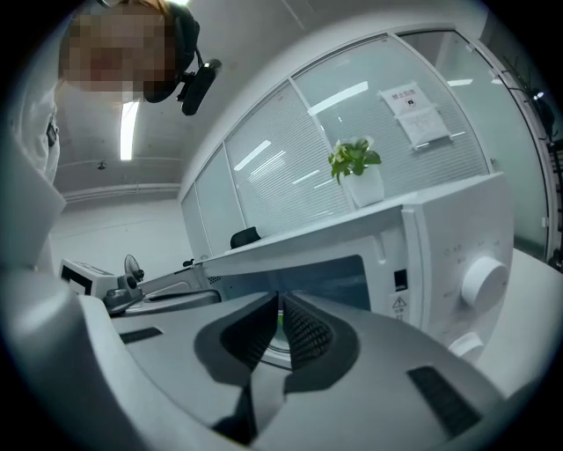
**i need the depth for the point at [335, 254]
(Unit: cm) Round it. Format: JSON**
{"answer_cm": 12}

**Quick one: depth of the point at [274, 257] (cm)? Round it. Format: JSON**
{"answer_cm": 15}

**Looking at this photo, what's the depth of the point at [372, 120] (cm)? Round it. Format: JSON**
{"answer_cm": 66}

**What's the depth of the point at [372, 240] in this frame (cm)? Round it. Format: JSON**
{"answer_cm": 10}

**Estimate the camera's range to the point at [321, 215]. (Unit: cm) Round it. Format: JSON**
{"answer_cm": 98}

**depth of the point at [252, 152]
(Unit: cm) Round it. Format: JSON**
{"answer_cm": 125}

